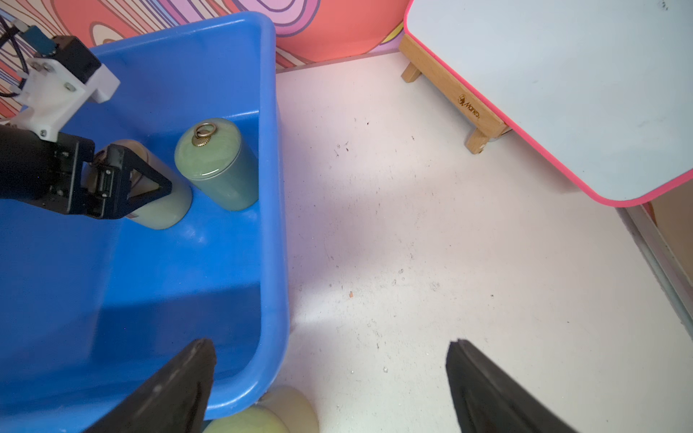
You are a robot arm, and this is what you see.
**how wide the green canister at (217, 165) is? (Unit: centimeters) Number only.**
7.7

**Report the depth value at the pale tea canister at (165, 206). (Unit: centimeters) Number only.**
32.4

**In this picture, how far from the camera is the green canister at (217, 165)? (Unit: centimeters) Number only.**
27.2

